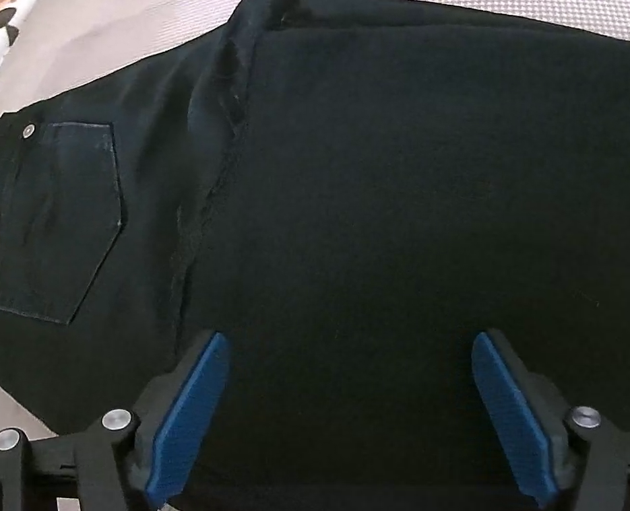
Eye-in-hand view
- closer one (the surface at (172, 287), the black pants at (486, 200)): The black pants at (486, 200)
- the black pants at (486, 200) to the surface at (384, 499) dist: 10.5 cm
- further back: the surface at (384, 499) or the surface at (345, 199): The surface at (345, 199)
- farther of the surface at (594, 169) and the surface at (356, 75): The surface at (356, 75)
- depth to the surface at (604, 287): 10.6 cm
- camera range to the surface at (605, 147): 11.5 cm
